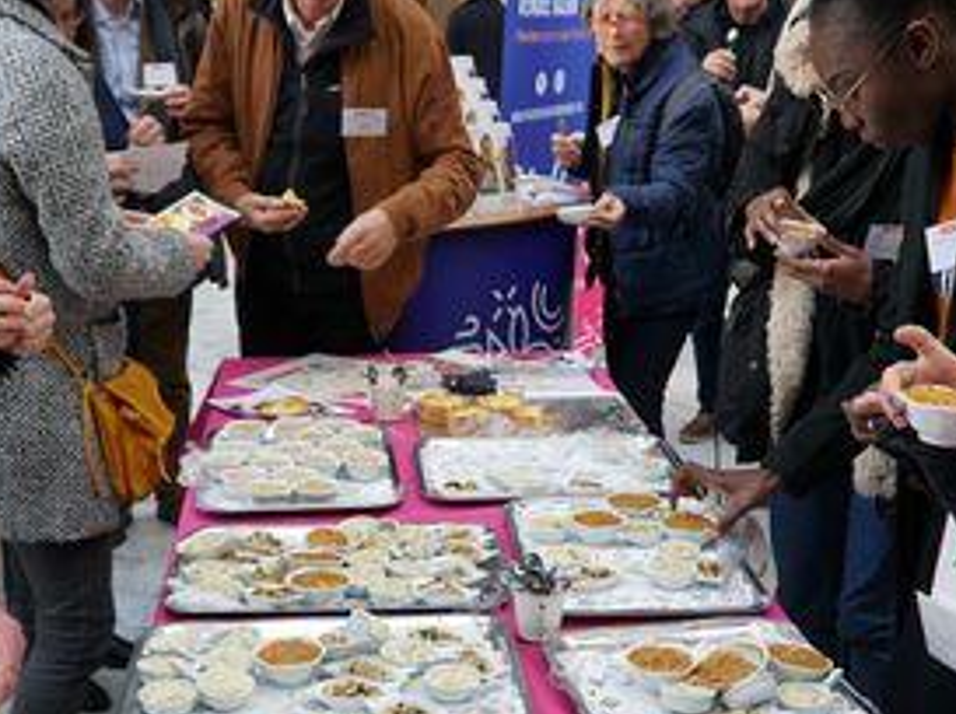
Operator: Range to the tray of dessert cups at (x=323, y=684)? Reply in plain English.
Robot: From the lens, the tray of dessert cups at (x=323, y=684) is about 2.38 meters away.
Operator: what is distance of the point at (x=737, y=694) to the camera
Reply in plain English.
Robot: In this image, the depth of the point at (x=737, y=694) is roughly 2.30 meters.
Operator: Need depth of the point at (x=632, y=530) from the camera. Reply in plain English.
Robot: Seen from the camera, the point at (x=632, y=530) lies at a depth of 2.88 meters.
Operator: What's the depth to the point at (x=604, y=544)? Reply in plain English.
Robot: The point at (x=604, y=544) sits 2.85 meters from the camera.
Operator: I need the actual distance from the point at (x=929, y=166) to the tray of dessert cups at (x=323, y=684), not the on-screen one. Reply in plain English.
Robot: A straight line from the point at (x=929, y=166) to the tray of dessert cups at (x=323, y=684) would be 1.22 meters long.
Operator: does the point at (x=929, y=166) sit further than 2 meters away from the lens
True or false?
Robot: true
